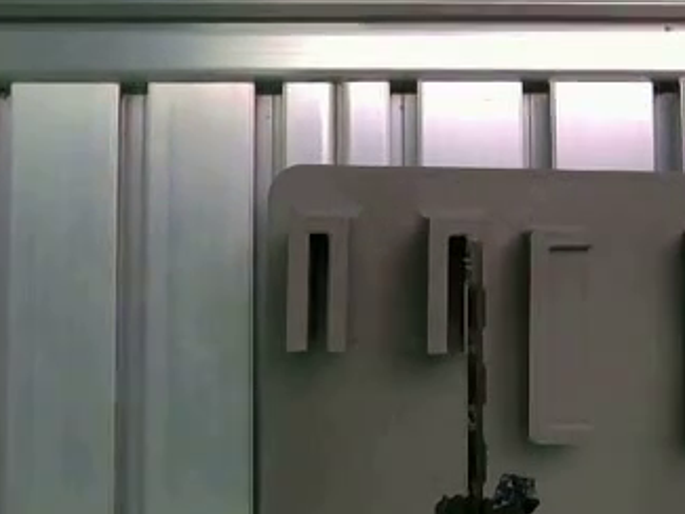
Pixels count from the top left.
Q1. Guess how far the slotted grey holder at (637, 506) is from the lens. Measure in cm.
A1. 23.8

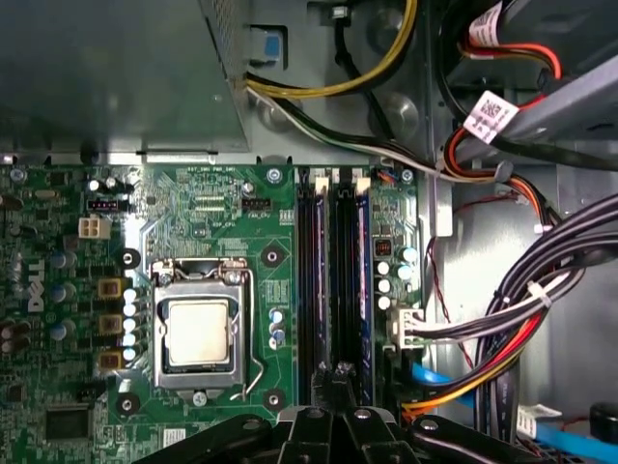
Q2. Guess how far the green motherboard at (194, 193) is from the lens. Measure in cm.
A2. 20.3

